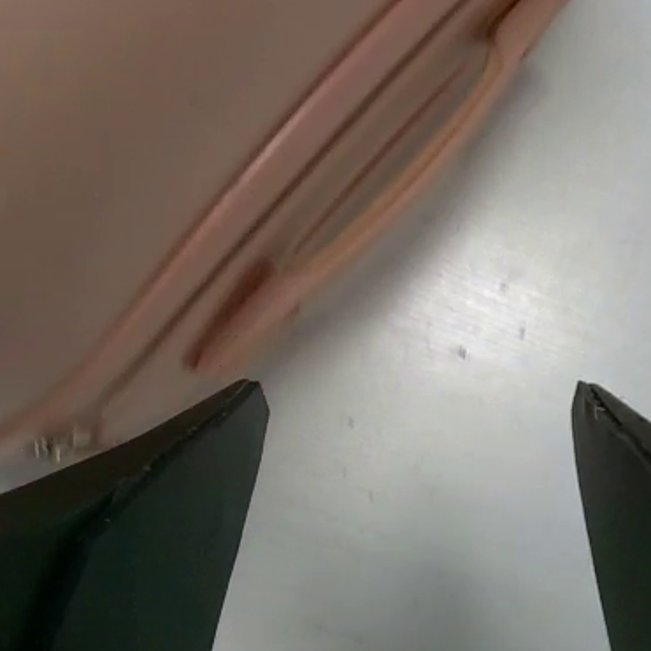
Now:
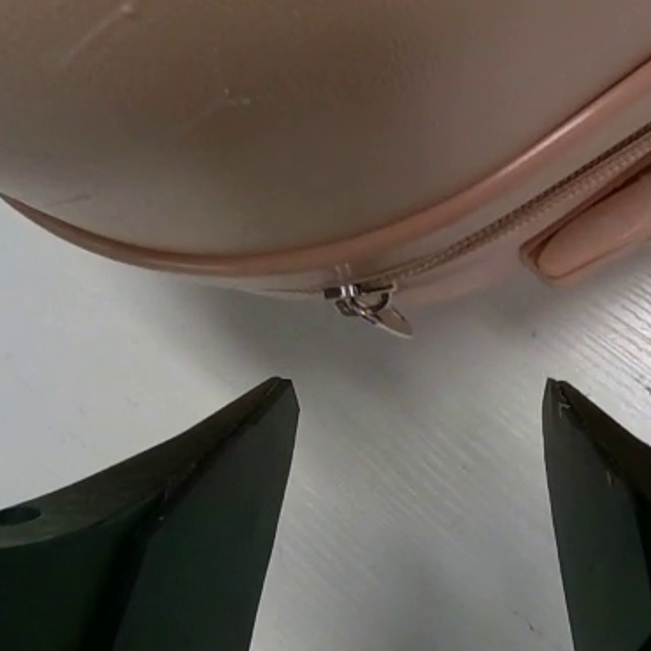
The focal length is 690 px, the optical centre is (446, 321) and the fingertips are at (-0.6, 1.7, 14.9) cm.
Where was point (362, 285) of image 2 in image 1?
[52, 434]
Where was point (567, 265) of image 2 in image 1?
[217, 368]
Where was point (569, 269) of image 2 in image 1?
[219, 370]
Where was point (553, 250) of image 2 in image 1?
[207, 355]
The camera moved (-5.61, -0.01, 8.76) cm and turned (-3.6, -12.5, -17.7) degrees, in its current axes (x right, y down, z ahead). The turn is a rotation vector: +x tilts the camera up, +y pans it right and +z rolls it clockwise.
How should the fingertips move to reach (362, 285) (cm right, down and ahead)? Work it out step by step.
Match in image 1: (52, 434)
Lens distortion: small
Corrected for the turn = (52, 434) rotated by (3.6, 12.5, 17.7) degrees = (224, 291)
Parallax in x = 224 − 362 = -138 px
Pixels from centre = 224 − 446 = -222 px
Depth = (focal length × move right − pixels from centre × move ahead) / parallax = (690 × (-5.61) − (-222) × 8.76) / (-138) = (-3870.9 − (-1944.72)) / (-138) = -1926.18 / (-138) = 14.0 cm
Right of the camera = (x − centre x) × depth / focal length = (362 − 446) × 14.0 / 690 = -1.7 cm
Down from the camera = (y − centre y) × depth / focal length = (285 − 321) × 14.0 / 690 = -0.7 cm
Offset = (right, down, depth) − fingertips = (-1.7, -0.7, 14.0) − (-0.6, 1.7, 14.9) = (-1.1, -2.4, -0.9) cm
Between the fingers? no
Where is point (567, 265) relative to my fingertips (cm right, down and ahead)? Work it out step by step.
Match in image 1: (217, 368)
Lens distortion: small
Corrected for the turn = (217, 368) rotated by (3.6, 12.5, 17.7) degrees = (376, 278)
Parallax in x = 376 − 567 = -191 px
Pixels from centre = 376 − 446 = -70 px
Depth = (focal length × move right − pixels from centre × move ahead) / parallax = (690 × (-5.61) − (-70) × 8.76) / (-191) = (-3870.9 − (-613.2)) / (-191) = -3257.7 / (-191) = 17.1 cm
Right of the camera = (x − centre x) × depth / focal length = (567 − 446) × 17.1 / 690 = 3.0 cm
Down from the camera = (y − centre y) × depth / focal length = (265 − 321) × 17.1 / 690 = -1.4 cm
Offset = (right, down, depth) − fingertips = (3.0, -1.4, 17.1) − (-0.6, 1.7, 14.9) = (3.6, -3.1, 2.2) cm
Between the fingers? no
